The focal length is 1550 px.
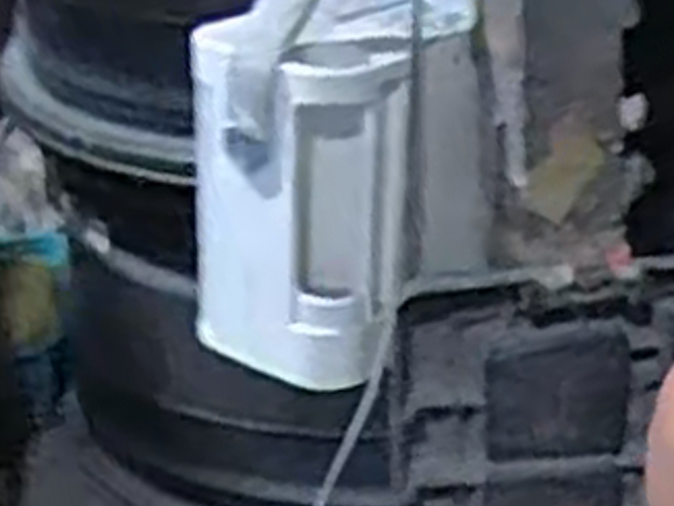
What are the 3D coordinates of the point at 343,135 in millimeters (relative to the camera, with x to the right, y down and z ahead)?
(3, -51, 676)

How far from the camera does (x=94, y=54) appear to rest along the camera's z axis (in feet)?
3.192

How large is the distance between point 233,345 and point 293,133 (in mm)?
115

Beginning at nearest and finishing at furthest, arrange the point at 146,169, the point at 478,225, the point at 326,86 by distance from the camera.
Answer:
1. the point at 326,86
2. the point at 478,225
3. the point at 146,169

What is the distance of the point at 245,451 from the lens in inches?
41.06

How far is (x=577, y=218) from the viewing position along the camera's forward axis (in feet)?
2.265

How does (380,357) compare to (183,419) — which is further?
(183,419)

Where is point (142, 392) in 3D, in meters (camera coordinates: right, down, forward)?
(-0.134, 0.096, 1.076)

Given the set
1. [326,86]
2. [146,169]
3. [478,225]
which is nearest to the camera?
[326,86]

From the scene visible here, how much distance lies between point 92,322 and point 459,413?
44.7 cm

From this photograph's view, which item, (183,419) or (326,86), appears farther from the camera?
(183,419)

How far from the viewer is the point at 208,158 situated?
0.687 m

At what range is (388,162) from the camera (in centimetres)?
68.7

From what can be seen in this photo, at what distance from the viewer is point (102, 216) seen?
107.0 centimetres

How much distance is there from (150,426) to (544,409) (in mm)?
440

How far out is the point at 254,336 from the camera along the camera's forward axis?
0.711 meters

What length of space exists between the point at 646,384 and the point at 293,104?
209mm

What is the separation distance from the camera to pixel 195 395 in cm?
104.1

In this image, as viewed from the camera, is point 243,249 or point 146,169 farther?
point 146,169

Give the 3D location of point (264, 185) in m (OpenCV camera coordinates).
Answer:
(-0.032, -0.030, 0.685)

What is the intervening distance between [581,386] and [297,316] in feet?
0.434

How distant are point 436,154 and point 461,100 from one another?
2.7cm

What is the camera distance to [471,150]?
0.703 m
